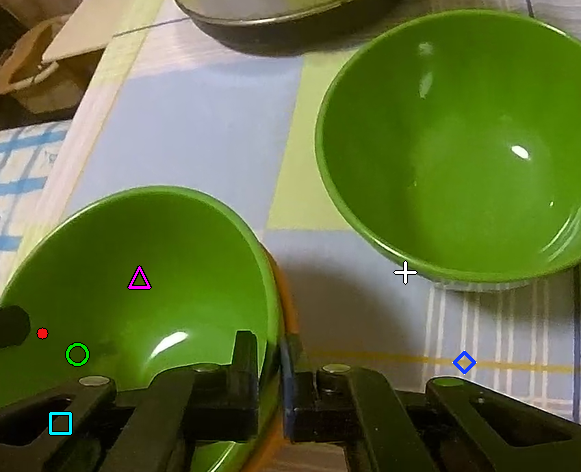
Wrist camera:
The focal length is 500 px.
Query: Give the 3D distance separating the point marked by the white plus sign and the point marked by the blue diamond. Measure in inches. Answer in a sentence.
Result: Measured point to point, the point marked by the white plus sign and the point marked by the blue diamond are 2.3 in apart.
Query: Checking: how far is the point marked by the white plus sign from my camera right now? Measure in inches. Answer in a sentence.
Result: The distance from the camera to the point marked by the white plus sign comes out to 10.5 in.
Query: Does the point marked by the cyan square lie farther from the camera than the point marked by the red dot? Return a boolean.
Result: false
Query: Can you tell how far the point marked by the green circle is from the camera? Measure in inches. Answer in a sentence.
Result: The camera depth at the point marked by the green circle is 8.3 in.
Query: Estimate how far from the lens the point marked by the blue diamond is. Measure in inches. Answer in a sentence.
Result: The picture puts the point marked by the blue diamond at a depth of 9.3 in.
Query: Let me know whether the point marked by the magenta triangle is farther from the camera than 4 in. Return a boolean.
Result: true
